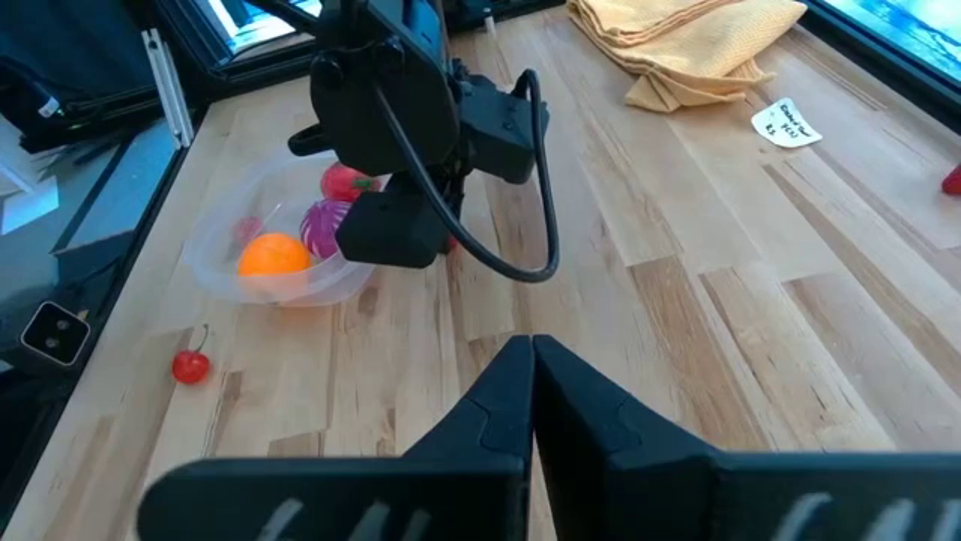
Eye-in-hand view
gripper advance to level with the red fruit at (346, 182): 321 mm
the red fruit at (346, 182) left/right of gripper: left
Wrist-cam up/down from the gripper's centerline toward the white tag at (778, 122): up
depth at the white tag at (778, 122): 426 mm
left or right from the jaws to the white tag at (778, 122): right
